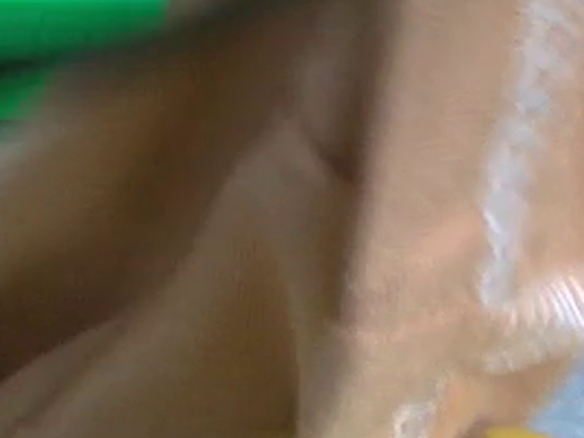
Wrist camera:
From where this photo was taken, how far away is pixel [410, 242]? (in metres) 0.059 m
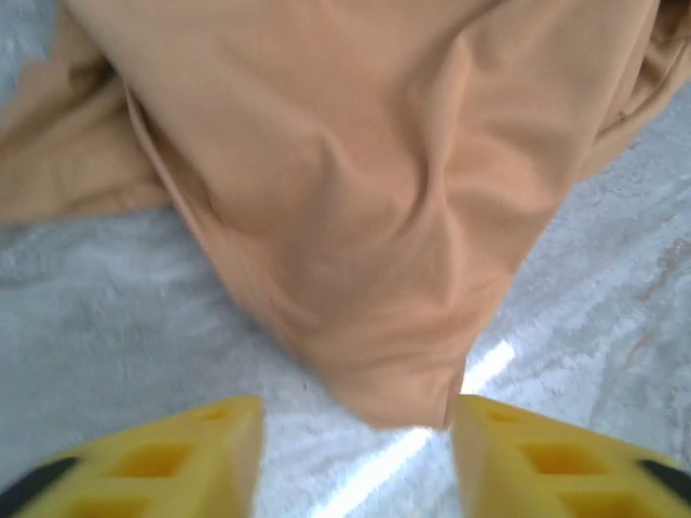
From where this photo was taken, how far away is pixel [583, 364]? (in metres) 0.209 m
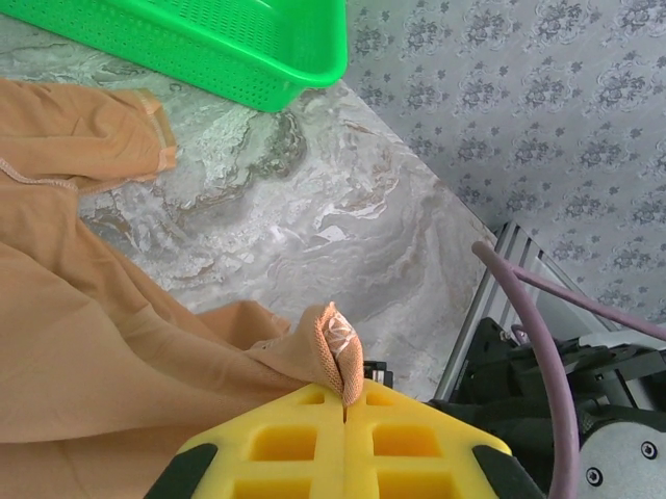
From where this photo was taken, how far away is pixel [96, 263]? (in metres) 0.313 m
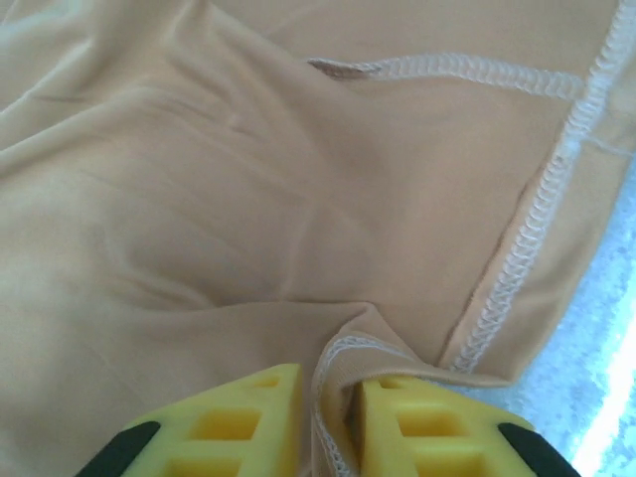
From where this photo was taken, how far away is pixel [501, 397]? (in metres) 0.104 m
